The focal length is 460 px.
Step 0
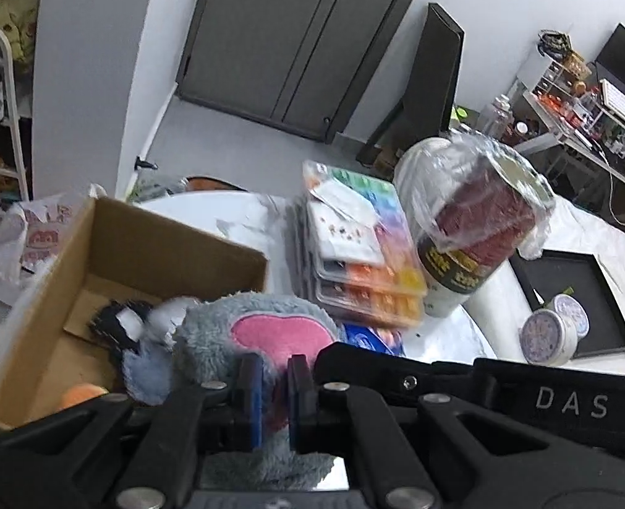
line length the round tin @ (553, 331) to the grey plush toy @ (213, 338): 98.8 centimetres
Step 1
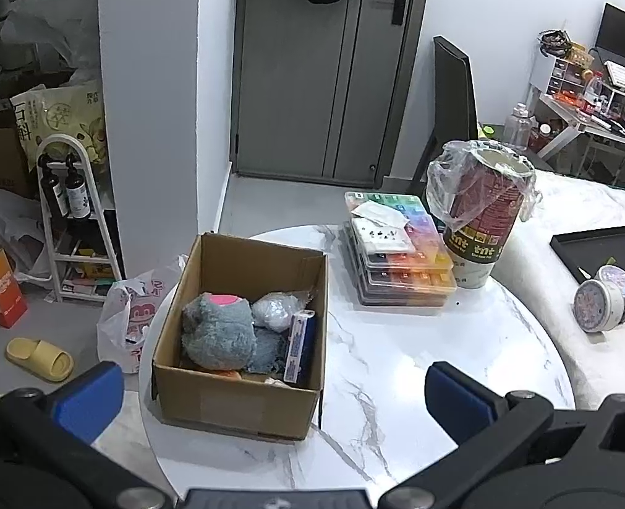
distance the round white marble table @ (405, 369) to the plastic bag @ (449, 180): 26.1 centimetres
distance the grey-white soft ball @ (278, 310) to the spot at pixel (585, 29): 215.0 centimetres
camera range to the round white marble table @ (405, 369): 54.4 centimetres
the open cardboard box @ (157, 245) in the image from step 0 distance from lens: 36.6 centimetres
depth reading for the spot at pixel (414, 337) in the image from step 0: 52.0 centimetres
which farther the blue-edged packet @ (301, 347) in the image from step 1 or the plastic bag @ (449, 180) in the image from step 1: The plastic bag
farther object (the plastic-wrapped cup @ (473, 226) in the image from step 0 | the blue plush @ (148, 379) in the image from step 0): The plastic-wrapped cup
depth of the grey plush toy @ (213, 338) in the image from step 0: 14.6 centimetres
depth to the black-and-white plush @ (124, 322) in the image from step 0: 34.5 centimetres
